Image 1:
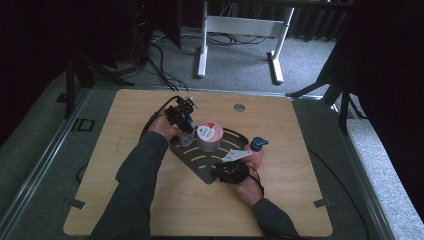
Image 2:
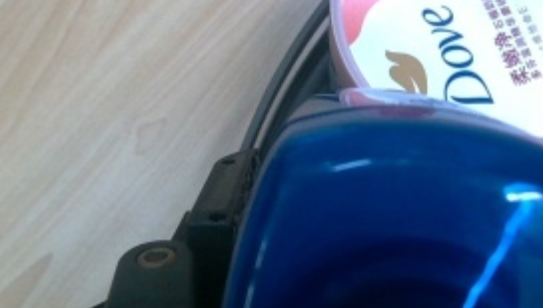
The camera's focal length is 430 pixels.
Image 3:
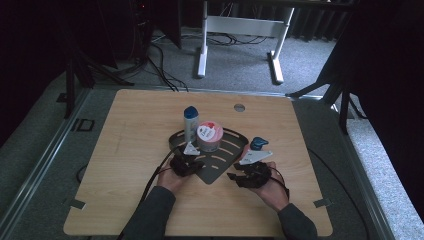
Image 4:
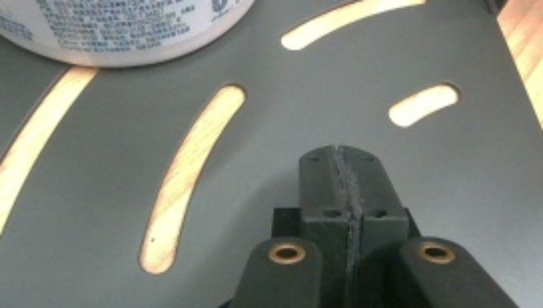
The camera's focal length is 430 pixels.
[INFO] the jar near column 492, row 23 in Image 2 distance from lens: 5.1 in
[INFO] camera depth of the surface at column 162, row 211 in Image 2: 8.1 in
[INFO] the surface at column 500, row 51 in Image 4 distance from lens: 5.5 in
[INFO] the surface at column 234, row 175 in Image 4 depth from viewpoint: 4.5 in
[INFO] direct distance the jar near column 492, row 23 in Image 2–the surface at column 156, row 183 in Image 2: 6.1 in
